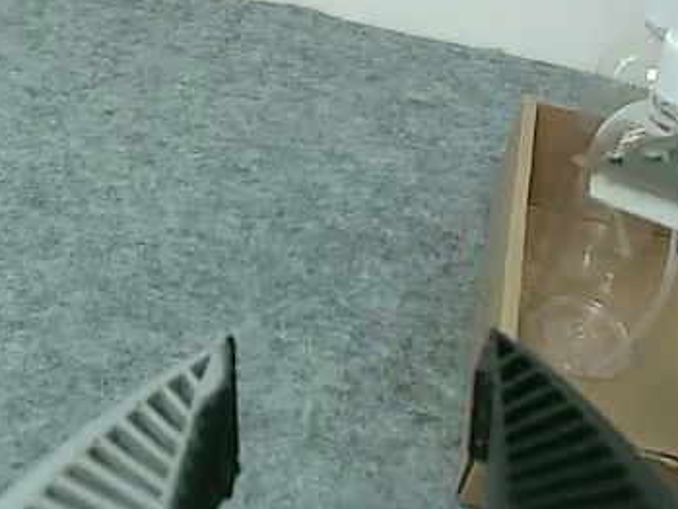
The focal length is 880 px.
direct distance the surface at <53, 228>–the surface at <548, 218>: 20.7 centimetres.
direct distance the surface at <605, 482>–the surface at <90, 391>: 21.7 centimetres.
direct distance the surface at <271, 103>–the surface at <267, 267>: 11.7 centimetres.
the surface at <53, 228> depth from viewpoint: 34.0 centimetres.
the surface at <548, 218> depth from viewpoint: 38.2 centimetres.
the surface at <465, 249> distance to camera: 36.1 centimetres.
